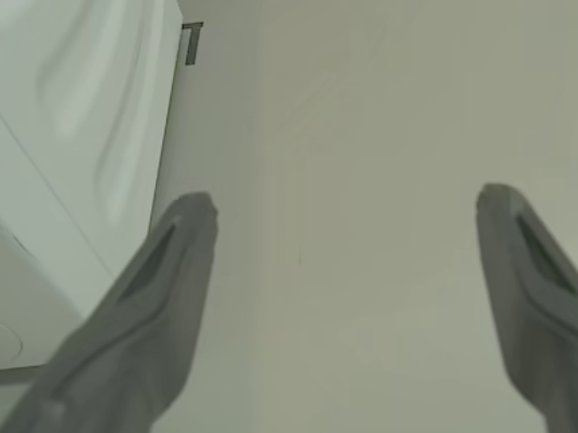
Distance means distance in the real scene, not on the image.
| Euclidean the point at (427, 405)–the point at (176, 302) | 41.5 cm |
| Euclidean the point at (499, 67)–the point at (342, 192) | 21.8 cm |
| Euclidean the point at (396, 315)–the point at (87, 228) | 23.2 cm |
